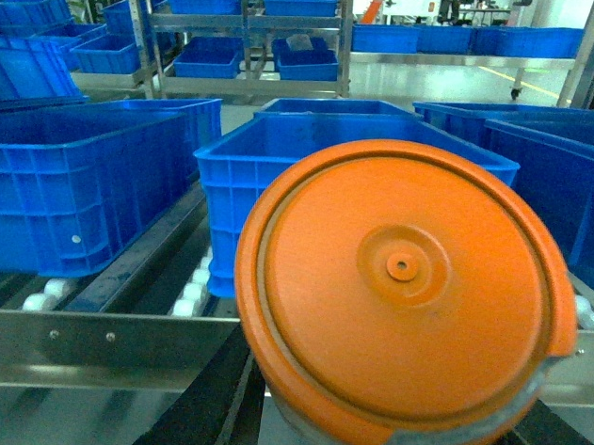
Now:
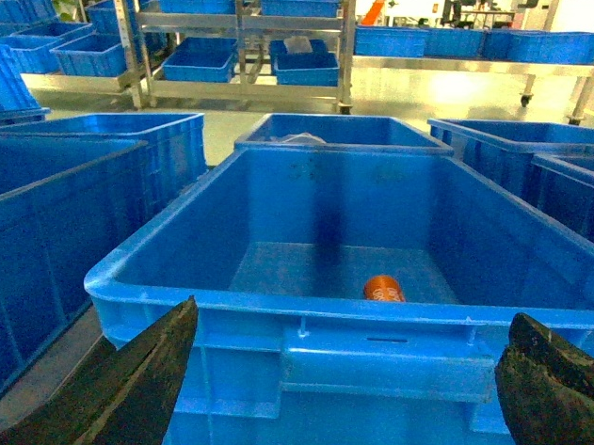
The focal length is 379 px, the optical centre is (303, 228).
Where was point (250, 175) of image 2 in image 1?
[267, 136]
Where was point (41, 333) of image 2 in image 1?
[130, 232]
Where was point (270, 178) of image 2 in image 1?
[282, 139]
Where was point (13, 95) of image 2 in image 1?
[62, 84]
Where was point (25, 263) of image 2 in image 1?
[123, 180]
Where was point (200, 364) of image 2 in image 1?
[255, 199]
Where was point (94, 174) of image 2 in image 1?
[156, 130]
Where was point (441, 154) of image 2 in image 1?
[414, 119]
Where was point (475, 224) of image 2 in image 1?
hidden
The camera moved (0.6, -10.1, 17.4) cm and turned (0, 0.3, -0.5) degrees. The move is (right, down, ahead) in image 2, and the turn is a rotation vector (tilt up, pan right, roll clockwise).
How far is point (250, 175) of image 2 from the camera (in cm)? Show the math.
Same point in image 1: (267, 136)
Lens distortion: small
With the camera's turn undone = (267, 136) rotated by (0, -0.3, 0.5) degrees = (266, 136)
Parallax in y = 136 − 175 = -39 px
Pixels from centre = 136 − 228 = -92 px
Depth = (focal length × move down − pixels from centre × move ahead) / parallax = (379 × (-10.1) − (-92) × 17.4) / (-39) = (-3827.9 − (-1600.8)) / (-39) = -2227.1 / (-39) = 57.1 cm
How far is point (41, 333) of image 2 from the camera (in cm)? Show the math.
Same point in image 1: (130, 232)
Lens distortion: small
With the camera's turn undone = (130, 232) rotated by (0, -0.3, 0.5) degrees = (128, 230)
Parallax in y = 230 − 333 = -103 px
Pixels from centre = 230 − 228 = 2 px
Depth = (focal length × move down − pixels from centre × move ahead) / parallax = (379 × (-10.1) − 2 × 17.4) / (-103) = (-3827.9 − 34.8) / (-103) = -3862.7 / (-103) = 37.5 cm
